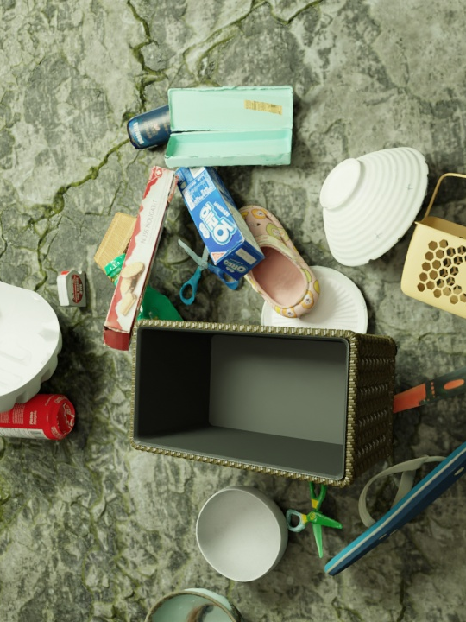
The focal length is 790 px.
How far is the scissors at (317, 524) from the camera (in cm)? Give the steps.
Opposite edges: (326, 486), (289, 531)
Real span across the line of sight ~ 8.2 cm
Span in pixels = sqrt((326 - 289)**2 + (531 - 486)**2) = 58 px
Distance = focal length * real span / span in pixels = 790 * 8.2 / 58 = 111.7 cm
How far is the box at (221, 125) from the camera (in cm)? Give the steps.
Opposite edges: (170, 127), (293, 125)
Real span across the line of sight ~ 18.0 cm
Span in pixels = sqrt((293 - 170)**2 + (127 - 125)**2) = 123 px
Distance = focal length * real span / span in pixels = 790 * 18.0 / 123 = 115.6 cm
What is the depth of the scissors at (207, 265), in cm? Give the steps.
Opposite edges: (185, 242), (185, 305)
Real span across the line of sight ~ 9.8 cm
Span in pixels = 305 - 242 = 63 px
Distance = focal length * real span / span in pixels = 790 * 9.8 / 63 = 122.9 cm
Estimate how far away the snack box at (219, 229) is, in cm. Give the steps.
Opposite edges: (183, 167), (243, 276)
Real span across the line of sight ~ 18.1 cm
Span in pixels = sqrt((243 - 183)**2 + (276 - 167)**2) = 124 px
Distance = focal length * real span / span in pixels = 790 * 18.1 / 124 = 115.3 cm
